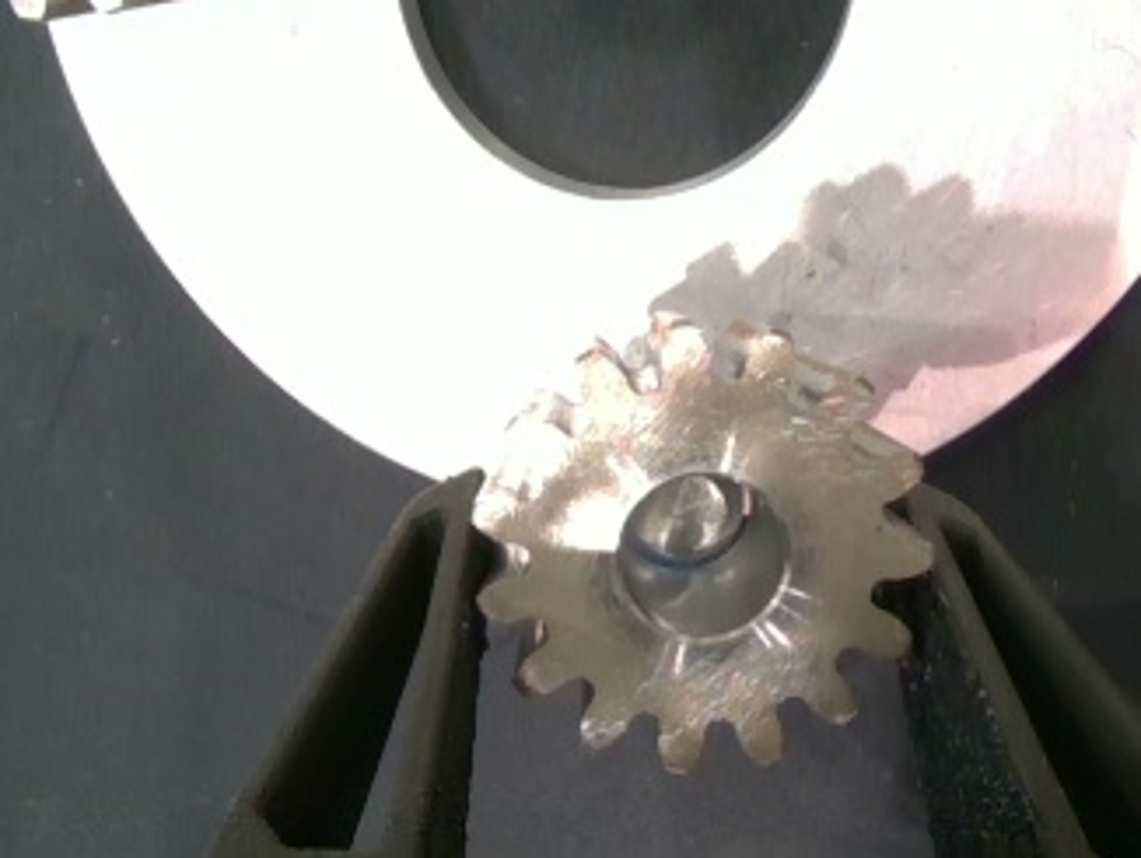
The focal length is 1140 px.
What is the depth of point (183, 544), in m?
0.177
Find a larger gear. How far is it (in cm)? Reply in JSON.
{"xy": [694, 485], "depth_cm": 10.0}
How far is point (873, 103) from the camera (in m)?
0.127
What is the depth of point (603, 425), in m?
0.099
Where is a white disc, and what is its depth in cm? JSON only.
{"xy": [943, 218], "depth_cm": 13.1}
